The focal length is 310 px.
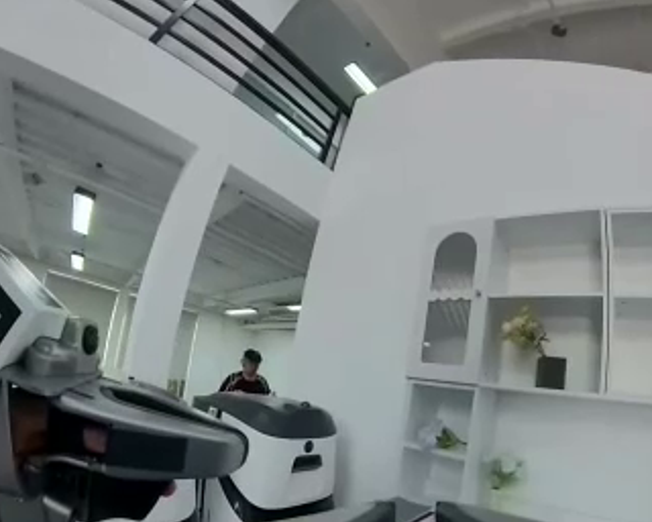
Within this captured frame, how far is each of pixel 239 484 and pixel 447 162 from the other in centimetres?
194.5

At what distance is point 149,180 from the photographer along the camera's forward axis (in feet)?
7.878

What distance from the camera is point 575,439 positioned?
71.6 cm

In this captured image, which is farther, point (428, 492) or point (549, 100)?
point (549, 100)

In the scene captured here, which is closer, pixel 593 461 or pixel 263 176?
pixel 593 461

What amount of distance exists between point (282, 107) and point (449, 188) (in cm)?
176.1

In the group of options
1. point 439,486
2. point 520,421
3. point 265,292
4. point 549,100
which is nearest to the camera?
point 520,421

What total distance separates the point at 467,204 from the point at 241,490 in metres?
1.681

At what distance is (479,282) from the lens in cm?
102.1

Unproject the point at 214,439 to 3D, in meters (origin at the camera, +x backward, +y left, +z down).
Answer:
(-0.157, 0.068, 0.095)

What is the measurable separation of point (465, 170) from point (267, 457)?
67.78 inches

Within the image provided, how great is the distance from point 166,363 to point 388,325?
47.76 inches

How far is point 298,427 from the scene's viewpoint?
3.836 feet

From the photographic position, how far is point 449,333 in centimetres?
103.4

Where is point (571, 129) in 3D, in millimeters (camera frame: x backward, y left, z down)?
(-1263, -1151, -754)

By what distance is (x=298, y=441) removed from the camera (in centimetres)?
113.7

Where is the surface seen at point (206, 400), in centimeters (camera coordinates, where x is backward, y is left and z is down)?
(-134.3, 57.8, 60.4)

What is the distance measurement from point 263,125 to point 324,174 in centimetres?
61.3

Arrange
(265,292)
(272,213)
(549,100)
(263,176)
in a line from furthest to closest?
(265,292) > (272,213) > (263,176) > (549,100)

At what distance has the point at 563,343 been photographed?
0.902m

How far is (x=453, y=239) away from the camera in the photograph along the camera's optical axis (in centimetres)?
119.8

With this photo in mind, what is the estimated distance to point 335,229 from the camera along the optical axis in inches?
90.22

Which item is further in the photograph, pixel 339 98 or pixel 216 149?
pixel 339 98
